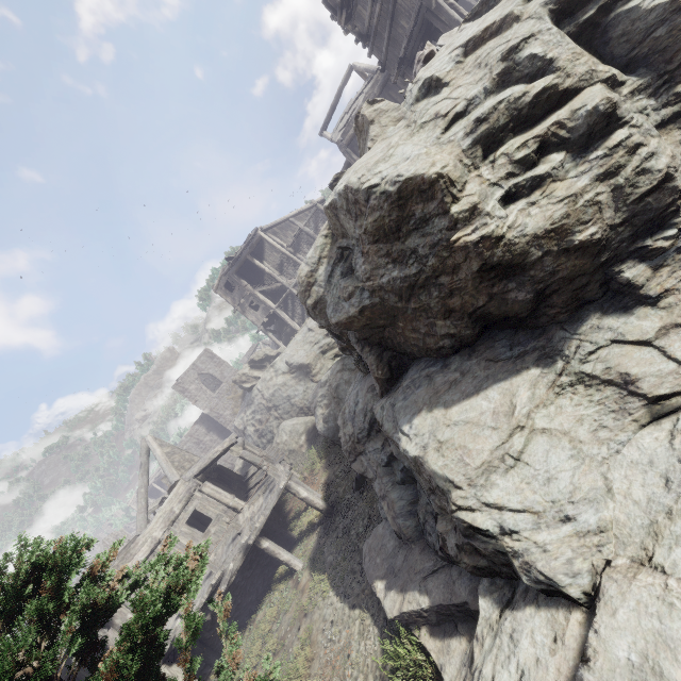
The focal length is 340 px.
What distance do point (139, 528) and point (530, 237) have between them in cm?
1942

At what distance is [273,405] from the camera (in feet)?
86.9

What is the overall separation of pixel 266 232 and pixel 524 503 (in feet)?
104

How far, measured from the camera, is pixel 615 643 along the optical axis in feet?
9.70

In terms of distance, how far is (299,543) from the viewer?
14469mm

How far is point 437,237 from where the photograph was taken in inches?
186

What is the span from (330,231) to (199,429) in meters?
39.1

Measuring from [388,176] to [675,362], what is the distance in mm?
4168

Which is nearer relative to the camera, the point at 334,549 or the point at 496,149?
the point at 496,149

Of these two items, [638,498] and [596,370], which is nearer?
[638,498]

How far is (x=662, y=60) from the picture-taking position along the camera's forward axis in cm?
430

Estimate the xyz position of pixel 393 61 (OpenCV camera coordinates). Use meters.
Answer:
(2.27, -12.03, 14.66)

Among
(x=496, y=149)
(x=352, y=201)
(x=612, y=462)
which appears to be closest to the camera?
(x=612, y=462)

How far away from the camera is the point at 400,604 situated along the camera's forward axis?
6.46 m

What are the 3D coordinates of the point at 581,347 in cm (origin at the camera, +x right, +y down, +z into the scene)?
(327, 9, 461)

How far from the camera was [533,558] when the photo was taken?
12.7ft

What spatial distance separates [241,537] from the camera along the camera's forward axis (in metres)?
12.6

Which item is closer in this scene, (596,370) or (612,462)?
(612,462)

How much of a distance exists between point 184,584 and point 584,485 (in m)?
6.15

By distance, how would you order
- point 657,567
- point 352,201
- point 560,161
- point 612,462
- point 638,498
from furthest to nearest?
1. point 352,201
2. point 560,161
3. point 612,462
4. point 638,498
5. point 657,567

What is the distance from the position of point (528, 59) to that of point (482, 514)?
5928 millimetres

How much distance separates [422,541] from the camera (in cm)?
699

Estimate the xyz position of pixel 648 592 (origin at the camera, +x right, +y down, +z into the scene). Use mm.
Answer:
(2730, 2230, 3018)
